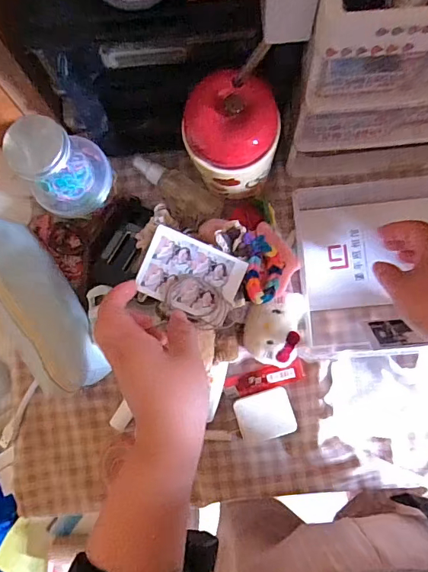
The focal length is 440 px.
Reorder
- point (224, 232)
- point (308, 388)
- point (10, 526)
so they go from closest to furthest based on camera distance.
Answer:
point (224, 232) → point (308, 388) → point (10, 526)

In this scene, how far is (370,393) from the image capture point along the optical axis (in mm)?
442

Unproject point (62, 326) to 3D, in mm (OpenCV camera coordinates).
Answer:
(-151, 41, 434)

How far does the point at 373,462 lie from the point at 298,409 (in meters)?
0.086

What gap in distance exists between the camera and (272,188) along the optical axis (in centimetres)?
49.1

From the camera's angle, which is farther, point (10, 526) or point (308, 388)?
point (10, 526)

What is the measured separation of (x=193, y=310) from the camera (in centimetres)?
40.0

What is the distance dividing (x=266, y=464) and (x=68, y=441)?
0.714 ft

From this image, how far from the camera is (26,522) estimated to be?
29.80 inches

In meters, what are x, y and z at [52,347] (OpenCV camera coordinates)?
(-0.159, 0.060, 0.430)

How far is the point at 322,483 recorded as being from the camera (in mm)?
430

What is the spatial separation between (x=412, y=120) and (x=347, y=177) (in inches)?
4.17

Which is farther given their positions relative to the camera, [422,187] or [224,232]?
[422,187]

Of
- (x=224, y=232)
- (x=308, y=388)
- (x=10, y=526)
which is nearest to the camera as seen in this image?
(x=224, y=232)

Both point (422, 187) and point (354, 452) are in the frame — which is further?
point (422, 187)

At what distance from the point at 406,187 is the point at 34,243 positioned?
1.317ft

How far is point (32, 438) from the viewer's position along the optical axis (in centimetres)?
48.1

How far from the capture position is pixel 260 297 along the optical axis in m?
0.397

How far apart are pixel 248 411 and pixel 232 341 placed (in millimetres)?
74

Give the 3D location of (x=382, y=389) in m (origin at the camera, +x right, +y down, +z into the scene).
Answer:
(0.170, 0.104, 0.440)

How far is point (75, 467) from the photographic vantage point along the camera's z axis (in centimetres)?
47.6

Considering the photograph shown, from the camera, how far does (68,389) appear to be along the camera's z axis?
1.420ft
